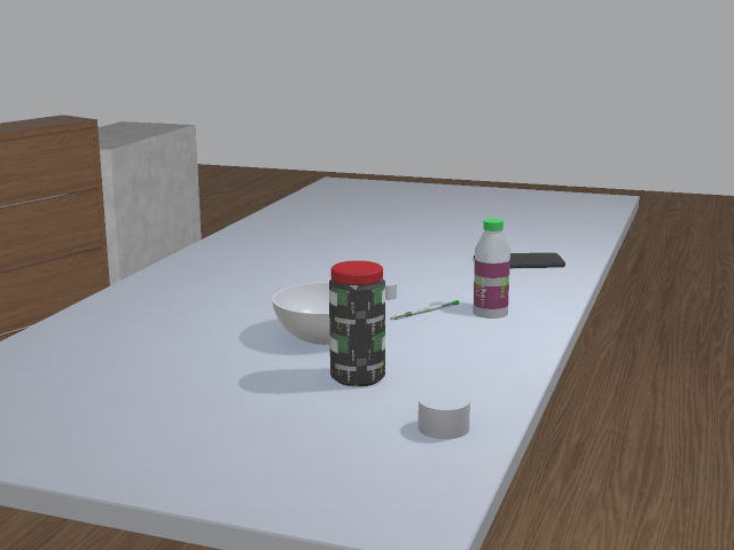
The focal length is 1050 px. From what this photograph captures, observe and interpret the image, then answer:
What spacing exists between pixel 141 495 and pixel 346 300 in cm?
37.3

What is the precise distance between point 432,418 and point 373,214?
1126 millimetres

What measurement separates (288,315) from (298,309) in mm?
107

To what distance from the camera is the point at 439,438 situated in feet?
3.958

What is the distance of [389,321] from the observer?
1604 millimetres

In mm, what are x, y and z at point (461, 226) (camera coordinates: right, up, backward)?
(195, 101, -2183)

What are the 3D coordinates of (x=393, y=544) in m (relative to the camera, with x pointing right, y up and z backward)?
(0.025, -0.253, -0.987)

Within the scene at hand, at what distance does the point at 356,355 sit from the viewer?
1338 mm

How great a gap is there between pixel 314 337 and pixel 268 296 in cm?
27.2

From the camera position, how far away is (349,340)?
4.375ft

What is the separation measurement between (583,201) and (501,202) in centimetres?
18.5

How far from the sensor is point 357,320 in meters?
1.324

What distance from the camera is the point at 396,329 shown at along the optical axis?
156.9cm

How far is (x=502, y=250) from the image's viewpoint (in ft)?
5.219

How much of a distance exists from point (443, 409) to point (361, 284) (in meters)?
0.206

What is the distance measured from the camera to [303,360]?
1.447m

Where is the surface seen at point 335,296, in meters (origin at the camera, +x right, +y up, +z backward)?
(-0.040, -0.027, -1.328)

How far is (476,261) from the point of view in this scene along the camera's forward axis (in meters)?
1.607
